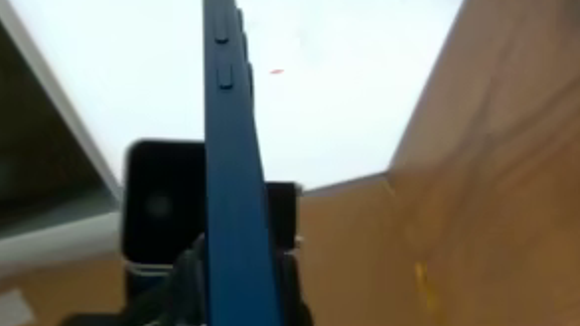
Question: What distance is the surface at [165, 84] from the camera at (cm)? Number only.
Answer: 56.1

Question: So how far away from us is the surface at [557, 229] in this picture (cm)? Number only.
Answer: 51.5

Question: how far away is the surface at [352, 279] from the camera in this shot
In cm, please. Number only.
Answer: 89.6

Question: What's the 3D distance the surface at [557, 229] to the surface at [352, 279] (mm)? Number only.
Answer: 414

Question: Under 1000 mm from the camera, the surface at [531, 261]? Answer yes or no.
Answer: Yes.

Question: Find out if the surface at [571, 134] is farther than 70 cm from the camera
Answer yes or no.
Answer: No.

